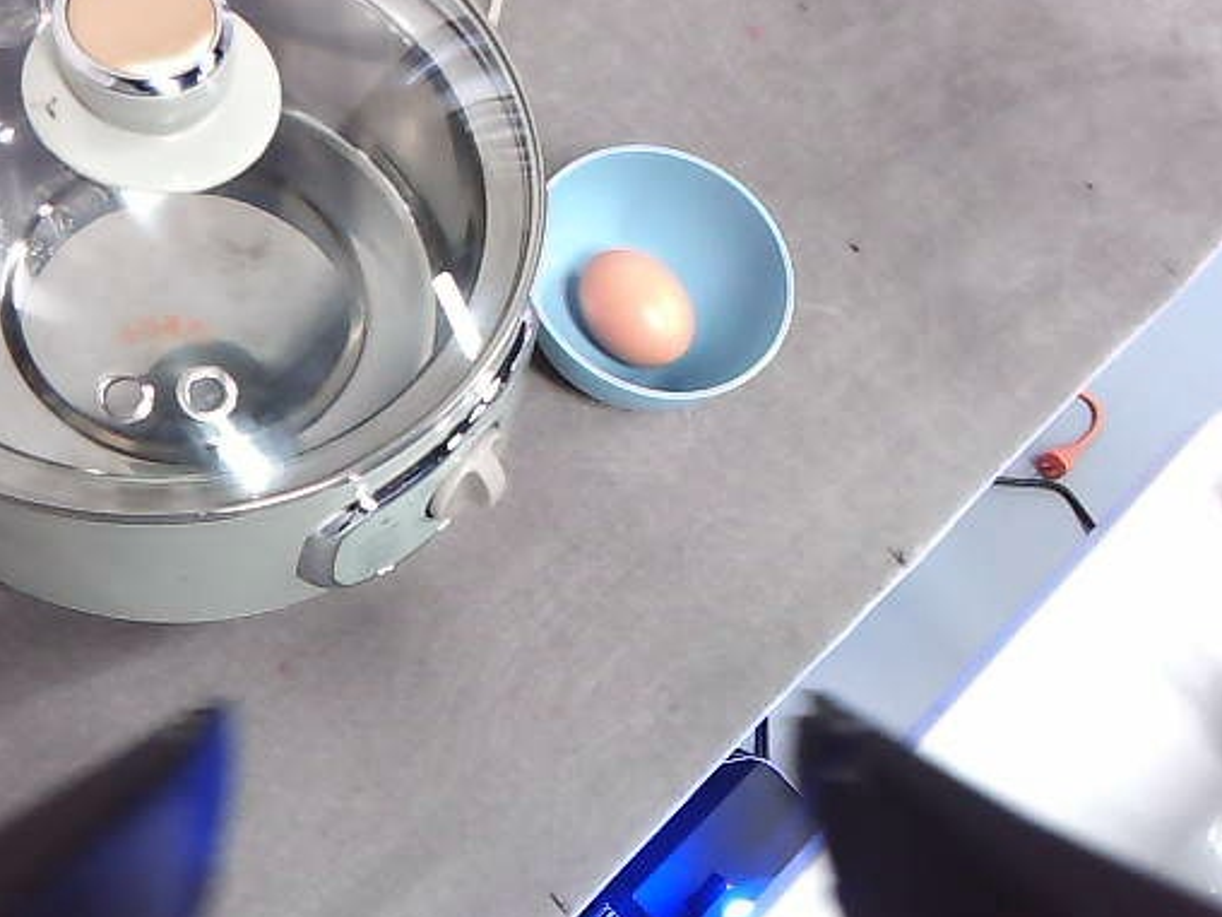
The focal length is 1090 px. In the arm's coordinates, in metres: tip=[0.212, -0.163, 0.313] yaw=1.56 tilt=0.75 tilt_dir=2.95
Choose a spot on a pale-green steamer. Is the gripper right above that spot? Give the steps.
Pale-green steamer: pixel (90, 561)
Going straight down, the gripper lands at: (386, 874)
Offset right in the picture ≈ -0.099 m
Offset up in the picture ≈ 0.085 m
Picture right, in the arm's axes = (cos(yaw), sin(yaw)) = (cos(1.56), sin(1.56)) = (0.011, 1.000)
Picture up, in the arm's axes = (-sin(yaw), cos(yaw)) = (-1.000, 0.011)
Move = offset right * picture right + offset up * picture up = -0.099 * (0.011, 1.000) + 0.085 * (-1.000, 0.011) = (-0.086, -0.098) m
Goal = tip + move = (0.212, -0.163) + (-0.086, -0.098) = (0.126, -0.261) m
Length of the move = sqrt((-0.086)^2 + (-0.098)^2) = 0.130 m
Lined up (within 0.02 m)? 0.130 >= 0.02, so no
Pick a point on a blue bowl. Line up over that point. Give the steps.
Blue bowl: pixel (749, 229)
Going straight down, the gripper lands at: (386, 874)
Offset right in the picture ≈ 0.143 m
Offset up in the picture ≈ 0.262 m
Picture right, in the arm's axes = (cos(yaw), sin(yaw)) = (cos(1.56), sin(1.56)) = (0.011, 1.000)
Picture up, in the arm's axes = (-sin(yaw), cos(yaw)) = (-1.000, 0.011)
Move = offset right * picture right + offset up * picture up = 0.143 * (0.011, 1.000) + 0.262 * (-1.000, 0.011) = (-0.260, 0.146) m
Goal = tip + move = (0.212, -0.163) + (-0.260, 0.146) = (-0.048, -0.017) m
Length of the move = sqrt((-0.260)^2 + 0.146^2) = 0.298 m
Lined up already (within 0.02 m)? 0.298 >= 0.02, so no
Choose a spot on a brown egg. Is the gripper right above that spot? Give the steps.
Brown egg: pixel (638, 306)
Going straight down, the gripper lands at: (386, 874)
Offset right in the picture ≈ 0.099 m
Offset up in the picture ≈ 0.234 m
Picture right, in the arm's axes = (cos(yaw), sin(yaw)) = (cos(1.56), sin(1.56)) = (0.011, 1.000)
Picture up, in the arm's axes = (-sin(yaw), cos(yaw)) = (-1.000, 0.011)
Move = offset right * picture right + offset up * picture up = 0.099 * (0.011, 1.000) + 0.234 * (-1.000, 0.011) = (-0.233, 0.102) m
Goal = tip + move = (0.212, -0.163) + (-0.233, 0.102) = (-0.021, -0.061) m
Length of the move = sqrt((-0.233)^2 + 0.102^2) = 0.254 m
Lined up (within 0.02 m)? 0.254 >= 0.02, so no
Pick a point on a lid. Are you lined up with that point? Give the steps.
Lid: pixel (330, 148)
Going straight down, the gripper lands at: (386, 874)
Offset right in the picture ≈ -0.037 m
Offset up in the picture ≈ 0.284 m
Picture right, in the arm's axes = (cos(yaw), sin(yaw)) = (cos(1.56), sin(1.56)) = (0.011, 1.000)
Picture up, in the arm's axes = (-sin(yaw), cos(yaw)) = (-1.000, 0.011)
Move = offset right * picture right + offset up * picture up = -0.037 * (0.011, 1.000) + 0.284 * (-1.000, 0.011) = (-0.284, -0.034) m
Goal = tip + move = (0.212, -0.163) + (-0.284, -0.034) = (-0.072, -0.197) m
Length of the move = sqrt((-0.284)^2 + (-0.034)^2) = 0.286 m
Lined up (within 0.02 m)? 0.286 >= 0.02, so no
